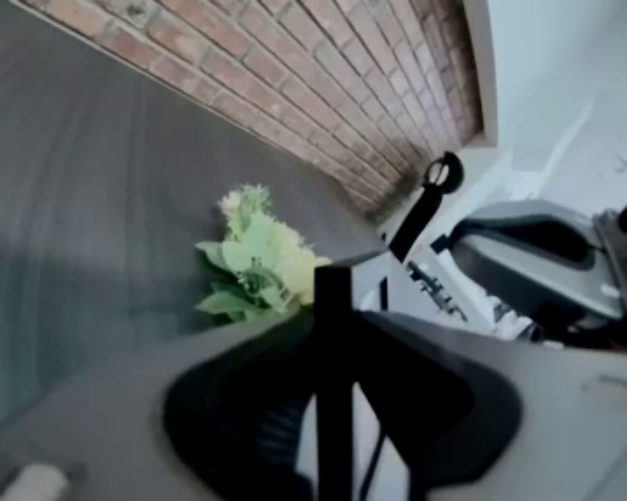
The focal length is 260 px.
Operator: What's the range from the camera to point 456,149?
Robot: It's about 47.4 in away.
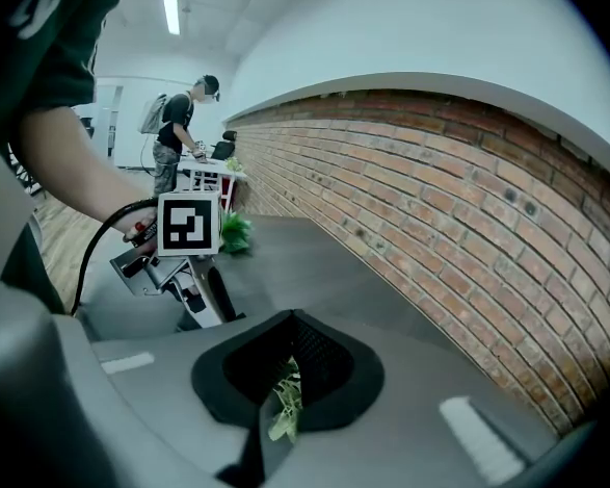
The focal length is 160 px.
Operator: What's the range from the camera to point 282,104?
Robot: It's about 40.1 in away.
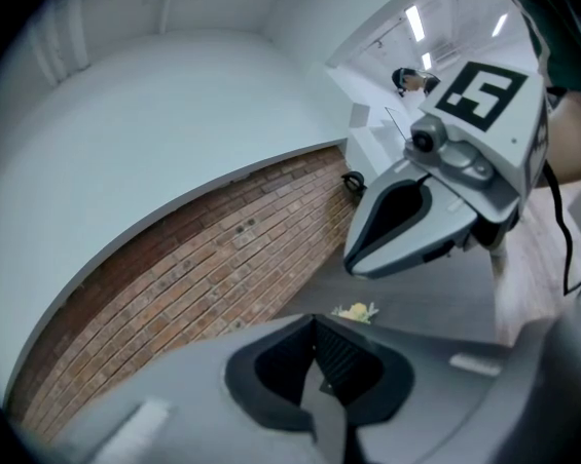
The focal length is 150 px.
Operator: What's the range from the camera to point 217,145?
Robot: It's about 25.3 in away.
